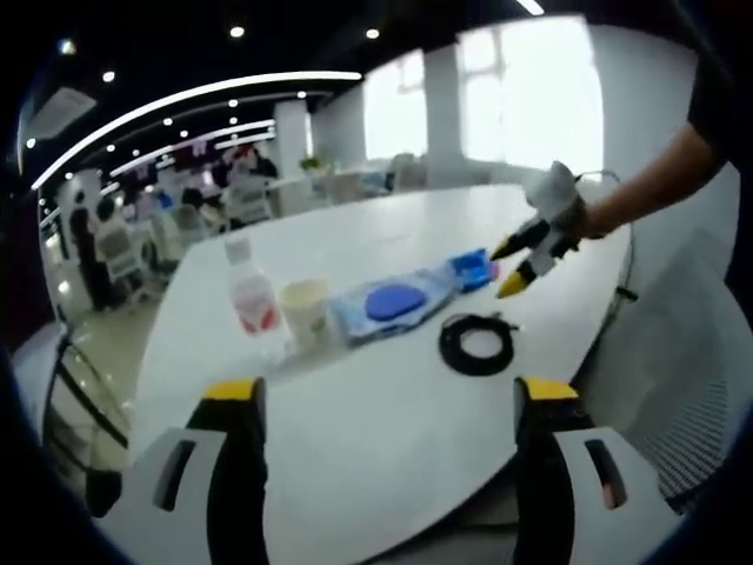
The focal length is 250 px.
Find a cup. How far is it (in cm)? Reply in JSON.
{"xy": [304, 297], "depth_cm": 31.6}
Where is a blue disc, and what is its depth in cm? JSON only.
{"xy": [391, 300], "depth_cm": 41.7}
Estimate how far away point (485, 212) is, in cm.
100.3
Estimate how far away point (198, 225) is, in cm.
182.6
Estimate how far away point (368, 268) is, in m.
0.561
